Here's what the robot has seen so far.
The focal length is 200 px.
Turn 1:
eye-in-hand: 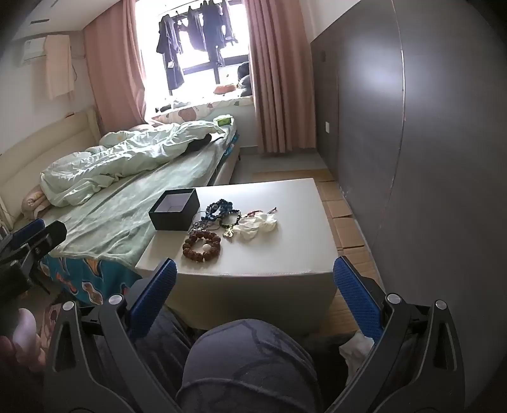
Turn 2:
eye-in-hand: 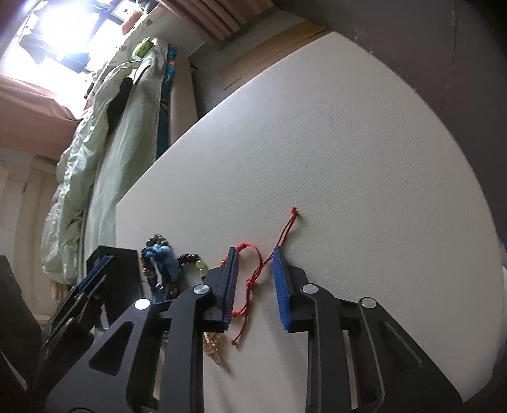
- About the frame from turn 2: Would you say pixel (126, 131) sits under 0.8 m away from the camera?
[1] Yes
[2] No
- 1
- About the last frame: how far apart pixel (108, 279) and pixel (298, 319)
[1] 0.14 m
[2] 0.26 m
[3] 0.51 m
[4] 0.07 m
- 1
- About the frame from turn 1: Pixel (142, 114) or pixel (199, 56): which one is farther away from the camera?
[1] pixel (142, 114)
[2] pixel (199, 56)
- 2
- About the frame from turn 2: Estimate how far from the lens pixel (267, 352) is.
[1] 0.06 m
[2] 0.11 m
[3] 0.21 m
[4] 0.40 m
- 2
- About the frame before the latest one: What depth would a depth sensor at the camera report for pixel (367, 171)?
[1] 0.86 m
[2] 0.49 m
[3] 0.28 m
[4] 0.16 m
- 1
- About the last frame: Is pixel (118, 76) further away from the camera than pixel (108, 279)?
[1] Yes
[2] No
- 1
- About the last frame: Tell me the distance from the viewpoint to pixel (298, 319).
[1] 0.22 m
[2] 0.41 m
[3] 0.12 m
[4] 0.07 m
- 4
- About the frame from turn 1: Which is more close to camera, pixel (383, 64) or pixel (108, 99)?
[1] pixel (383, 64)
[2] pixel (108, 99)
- 1
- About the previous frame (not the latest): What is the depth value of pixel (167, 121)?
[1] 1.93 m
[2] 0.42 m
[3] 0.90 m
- 1
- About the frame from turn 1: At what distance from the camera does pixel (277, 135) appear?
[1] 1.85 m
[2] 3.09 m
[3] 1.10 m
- 1
